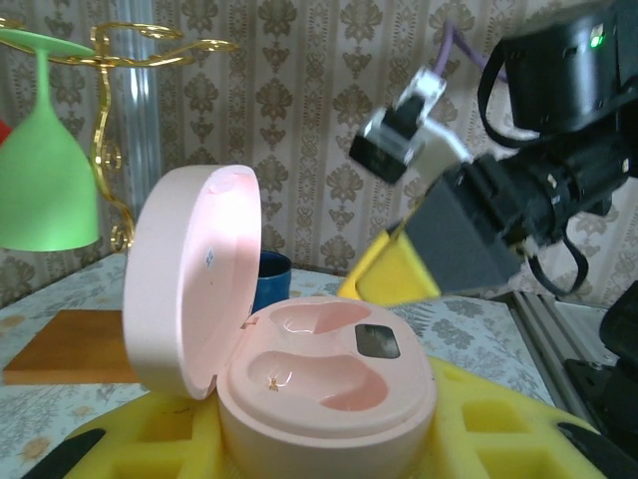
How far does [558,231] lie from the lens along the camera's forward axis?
9.21 inches

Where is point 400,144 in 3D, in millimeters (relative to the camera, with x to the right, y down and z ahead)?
(48, -59, 240)

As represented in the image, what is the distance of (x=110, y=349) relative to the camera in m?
0.434

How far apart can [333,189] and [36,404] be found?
1.708ft

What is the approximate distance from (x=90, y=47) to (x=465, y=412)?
76.2cm

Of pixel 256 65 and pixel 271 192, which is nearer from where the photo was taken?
pixel 256 65

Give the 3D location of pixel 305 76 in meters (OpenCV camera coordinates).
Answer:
(-0.029, -0.282, 0.667)

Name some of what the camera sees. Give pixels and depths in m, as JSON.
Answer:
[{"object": "pink charging case", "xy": [329, 389], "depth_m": 0.067}]

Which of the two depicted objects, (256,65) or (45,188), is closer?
(45,188)

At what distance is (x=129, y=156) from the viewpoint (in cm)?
74.4

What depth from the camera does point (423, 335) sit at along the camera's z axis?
0.543 m

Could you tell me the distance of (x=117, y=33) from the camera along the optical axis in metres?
0.673

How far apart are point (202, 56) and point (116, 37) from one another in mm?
150

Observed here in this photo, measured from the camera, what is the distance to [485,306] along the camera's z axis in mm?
640

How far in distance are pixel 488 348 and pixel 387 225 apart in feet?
0.922

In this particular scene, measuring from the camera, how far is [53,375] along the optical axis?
396 mm

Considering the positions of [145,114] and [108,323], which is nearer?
[108,323]

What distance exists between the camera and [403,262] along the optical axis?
0.181 meters
